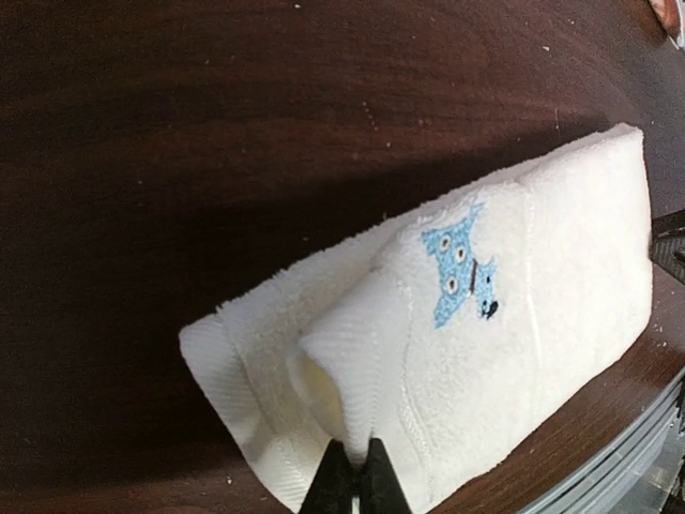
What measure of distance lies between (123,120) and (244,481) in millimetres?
127

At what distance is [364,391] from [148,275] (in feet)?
0.226

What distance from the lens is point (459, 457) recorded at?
12.5 centimetres

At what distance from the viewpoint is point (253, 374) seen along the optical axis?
0.097m

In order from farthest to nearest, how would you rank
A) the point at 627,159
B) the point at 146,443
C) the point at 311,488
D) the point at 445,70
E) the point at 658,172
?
the point at 658,172
the point at 627,159
the point at 445,70
the point at 146,443
the point at 311,488

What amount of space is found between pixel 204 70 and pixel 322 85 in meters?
0.038

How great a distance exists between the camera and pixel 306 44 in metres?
0.103

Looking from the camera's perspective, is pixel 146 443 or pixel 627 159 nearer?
pixel 146 443

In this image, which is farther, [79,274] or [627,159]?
[627,159]

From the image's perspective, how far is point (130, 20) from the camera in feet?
0.261

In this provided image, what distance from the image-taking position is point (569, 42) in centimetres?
15.8

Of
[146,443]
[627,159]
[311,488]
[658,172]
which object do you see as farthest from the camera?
[658,172]

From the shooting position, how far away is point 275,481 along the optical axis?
10.7 cm

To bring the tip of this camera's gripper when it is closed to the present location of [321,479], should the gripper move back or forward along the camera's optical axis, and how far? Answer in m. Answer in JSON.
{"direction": "back", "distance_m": 0.023}

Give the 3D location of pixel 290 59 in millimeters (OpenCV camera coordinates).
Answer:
(-20, -67, 102)

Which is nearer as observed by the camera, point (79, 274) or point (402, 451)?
point (79, 274)

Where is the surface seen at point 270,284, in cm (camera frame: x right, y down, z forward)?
(-2.3, 0.5, 10.0)

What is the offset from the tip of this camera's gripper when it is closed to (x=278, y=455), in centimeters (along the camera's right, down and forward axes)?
(-2.5, 0.8, 1.2)

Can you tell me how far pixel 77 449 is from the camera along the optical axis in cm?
8.7

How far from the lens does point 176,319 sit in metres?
0.098

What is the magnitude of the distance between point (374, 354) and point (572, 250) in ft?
0.370

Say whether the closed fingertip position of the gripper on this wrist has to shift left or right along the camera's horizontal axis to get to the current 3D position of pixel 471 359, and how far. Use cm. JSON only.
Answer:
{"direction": "right", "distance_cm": 4.1}

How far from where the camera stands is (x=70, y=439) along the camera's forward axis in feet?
0.282

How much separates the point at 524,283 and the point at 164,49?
0.495 ft

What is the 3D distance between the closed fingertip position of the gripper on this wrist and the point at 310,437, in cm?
1.6

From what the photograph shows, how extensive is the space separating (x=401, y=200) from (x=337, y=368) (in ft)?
0.219

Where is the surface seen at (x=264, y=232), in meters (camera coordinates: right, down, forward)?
(-0.026, -0.010, 0.106)
